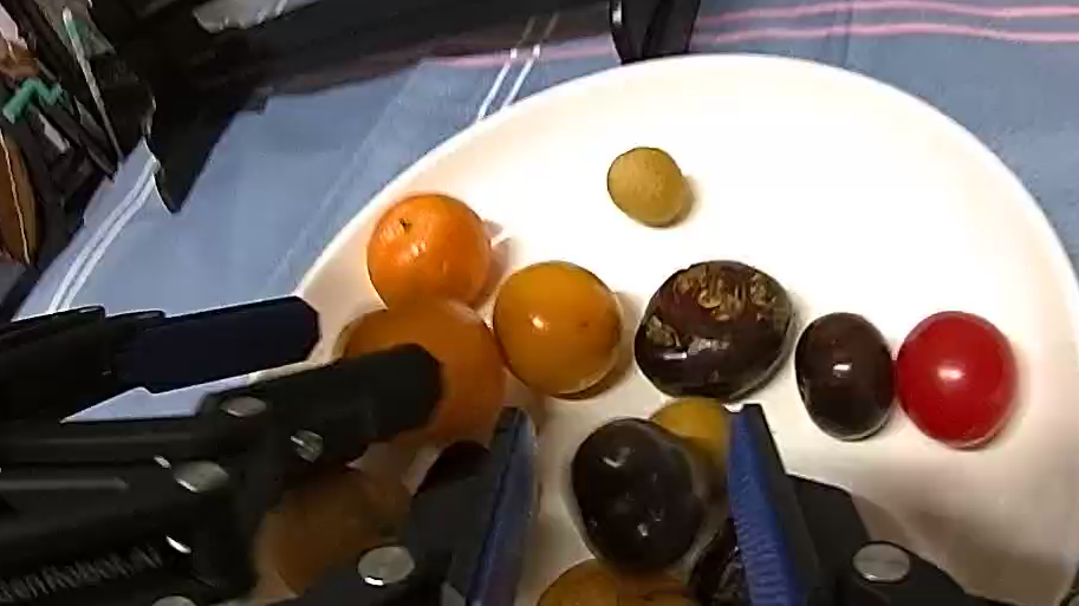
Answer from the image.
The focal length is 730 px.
Weighing the dark cherry at <844, 365> against the pale yellow fruit at <647, 183> for camera distance, the nearer is the dark cherry.
For the dark cherry at <844, 365>, the width is 0.9 inches.
The span of the pale yellow fruit at <647, 183> from edge to edge is 1.1 inches.
distance from the red tomato at <955, 370> to the dark cherry at <844, 365> is roughly 1.1 inches
